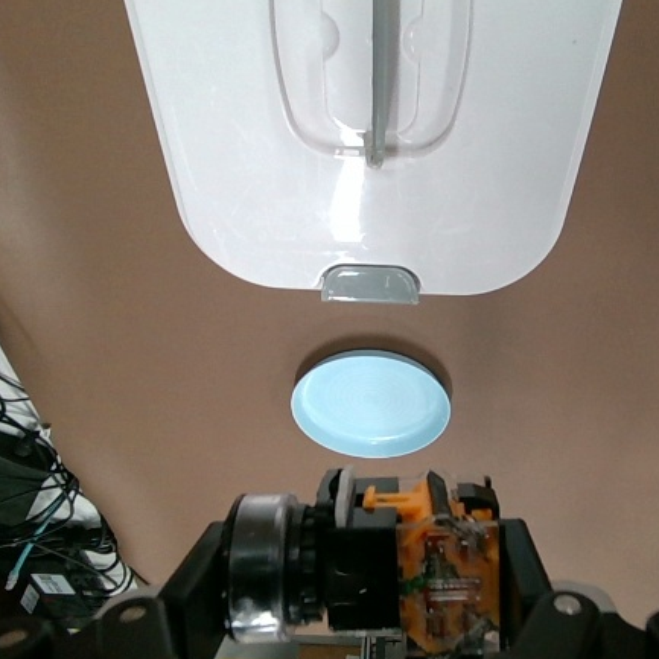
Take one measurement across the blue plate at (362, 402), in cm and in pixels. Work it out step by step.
Real span ≈ 18.2 cm
Edge pixels: (292, 404), (449, 404)
Span in the image = 449 - 292 = 157 px
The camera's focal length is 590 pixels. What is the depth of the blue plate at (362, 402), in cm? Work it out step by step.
Distance from the camera = focal length · real span / span in the image = 590 · 18.2 / 157 = 68.4 cm
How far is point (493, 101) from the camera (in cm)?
30.9
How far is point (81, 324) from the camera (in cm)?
62.5
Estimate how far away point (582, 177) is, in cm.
50.0
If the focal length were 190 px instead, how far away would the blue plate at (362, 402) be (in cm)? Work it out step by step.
Distance from the camera = focal length · real span / span in the image = 190 · 18.2 / 157 = 22.0 cm
